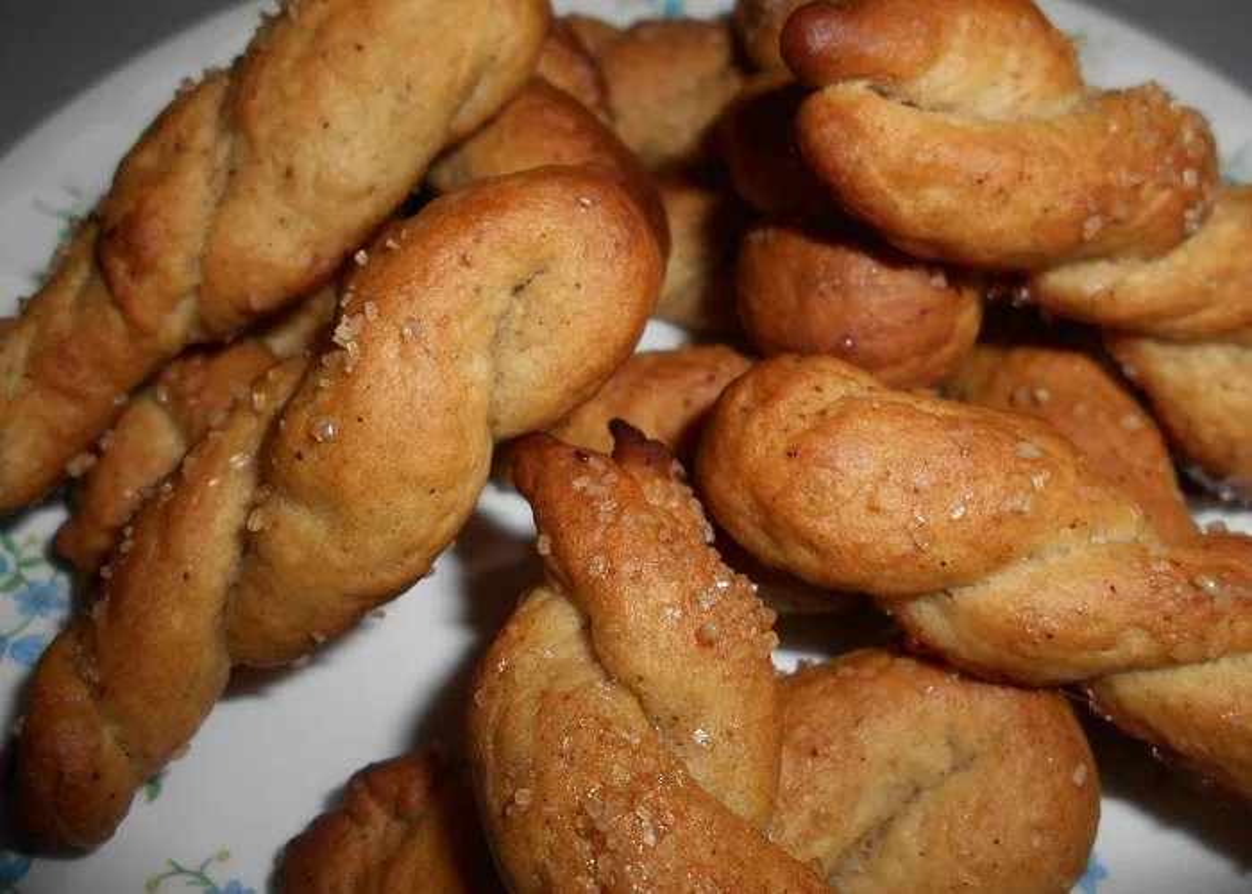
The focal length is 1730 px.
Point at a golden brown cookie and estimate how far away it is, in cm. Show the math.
Position in the image: (340, 472)
Edges: (18, 800), (619, 188)
Span in pixels = √((619 - 18)² + (800 - 188)²) = 858 px
Actual span ≈ 8.3 cm
Depth = focal length · actual span / span in pixels = 1730 · 8.3 / 858 = 16.7 cm
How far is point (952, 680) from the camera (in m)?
0.180
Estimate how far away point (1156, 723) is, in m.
0.174
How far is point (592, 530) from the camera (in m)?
0.161
